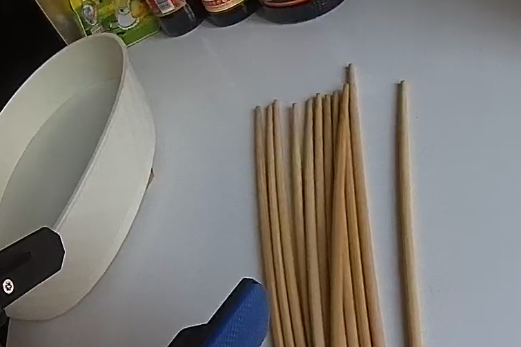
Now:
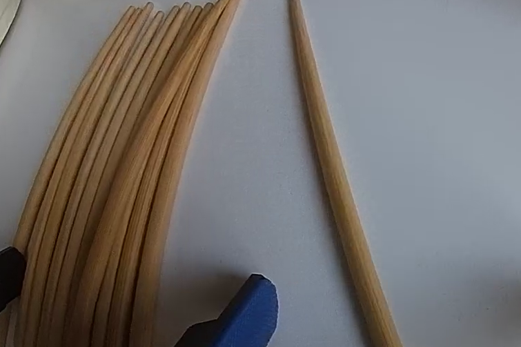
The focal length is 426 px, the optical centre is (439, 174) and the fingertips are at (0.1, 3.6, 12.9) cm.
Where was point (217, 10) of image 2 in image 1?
[345, 98]
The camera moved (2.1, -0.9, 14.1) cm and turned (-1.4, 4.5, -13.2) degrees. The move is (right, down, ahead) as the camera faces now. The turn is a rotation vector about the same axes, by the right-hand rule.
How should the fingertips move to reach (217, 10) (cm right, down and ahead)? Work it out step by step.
Match in image 1: (345, 98)
Lens distortion: too large to triangulate
Depth by eye ≈ 16.4 cm
Right of the camera ≈ -10.1 cm
Down from the camera ≈ -7.5 cm
Offset = (right, down, depth) - fingertips = (-10.1, -7.5, 16.4) - (0.1, 3.6, 12.9) = (-10.2, -11.1, 3.5) cm
Between the fingers? no
